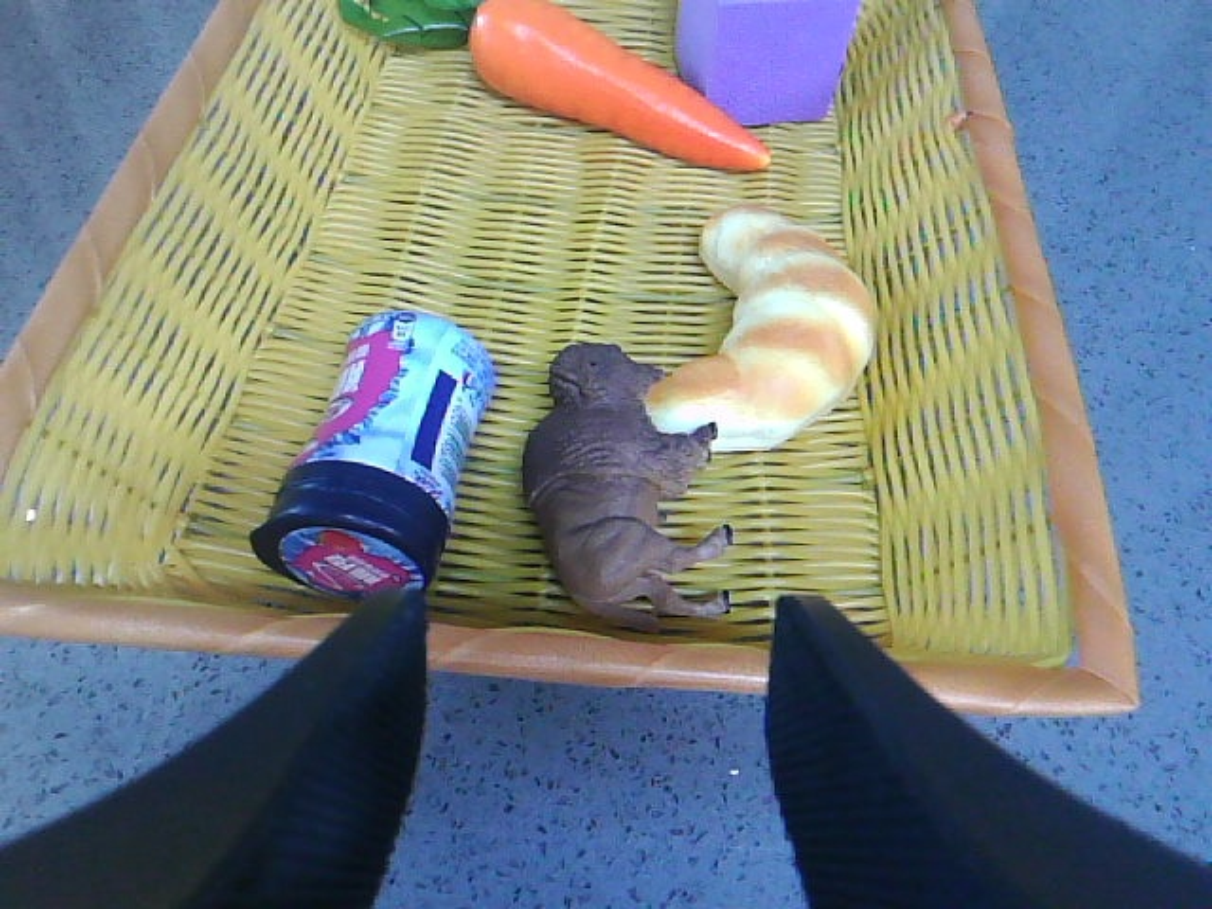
Q1. Would panning the wrist camera slightly right bring the small labelled bottle seen at (355, 525) nearer the image centre?
A1. no

Q2. Sweeping a sheet leftward across the whole view, which ends up covered last: the brown animal figurine or the small labelled bottle seen at (355, 525)?
A2. the small labelled bottle

Q3. If the photo were cut vertically halfway between the brown animal figurine and the croissant, would the croissant be on the left or right piece?
A3. right

Q4. Viewing this photo on a small screen that starts at the top and scrolls down, which of the small labelled bottle seen at (355, 525) or the croissant comes into view last?
A4. the small labelled bottle

